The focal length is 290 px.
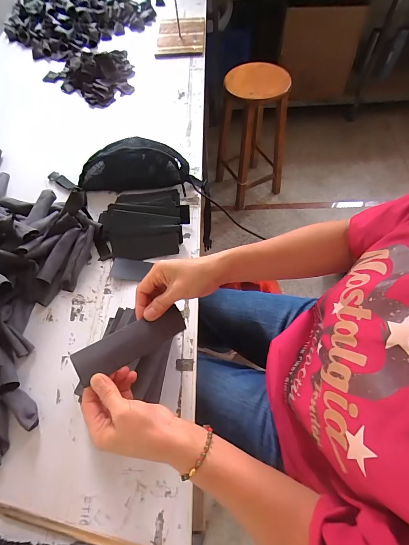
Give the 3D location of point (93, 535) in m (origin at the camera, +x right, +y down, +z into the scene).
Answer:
(-0.162, 0.383, 0.417)

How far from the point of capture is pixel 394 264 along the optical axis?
295 millimetres

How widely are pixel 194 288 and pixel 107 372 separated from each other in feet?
0.51

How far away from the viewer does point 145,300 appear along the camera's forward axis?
399 millimetres

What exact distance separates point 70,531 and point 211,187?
1560 mm

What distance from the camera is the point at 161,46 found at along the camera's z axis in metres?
1.09

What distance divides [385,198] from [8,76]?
198.3cm

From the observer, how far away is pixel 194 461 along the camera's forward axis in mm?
310

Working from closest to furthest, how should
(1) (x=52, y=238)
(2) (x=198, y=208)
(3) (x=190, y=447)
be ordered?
(3) (x=190, y=447), (1) (x=52, y=238), (2) (x=198, y=208)

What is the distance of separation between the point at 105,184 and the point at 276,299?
0.53 m

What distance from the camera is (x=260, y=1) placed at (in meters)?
1.39

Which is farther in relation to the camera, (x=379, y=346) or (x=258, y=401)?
(x=258, y=401)

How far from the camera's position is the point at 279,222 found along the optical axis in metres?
1.70

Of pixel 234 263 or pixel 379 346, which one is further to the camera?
pixel 234 263

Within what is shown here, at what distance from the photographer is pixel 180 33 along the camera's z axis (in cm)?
110.9

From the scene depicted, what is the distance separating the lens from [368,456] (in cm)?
22.6

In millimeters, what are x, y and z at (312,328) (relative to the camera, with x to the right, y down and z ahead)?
(158, 83, 419)

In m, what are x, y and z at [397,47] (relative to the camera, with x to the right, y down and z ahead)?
(1.148, -1.341, 1.708)

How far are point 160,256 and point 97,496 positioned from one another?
43.6cm

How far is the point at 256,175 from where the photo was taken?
5.576 feet

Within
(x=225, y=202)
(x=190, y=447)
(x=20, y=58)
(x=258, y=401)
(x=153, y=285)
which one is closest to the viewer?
(x=190, y=447)

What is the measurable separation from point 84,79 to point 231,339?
949 mm

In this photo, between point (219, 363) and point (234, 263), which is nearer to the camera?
point (234, 263)
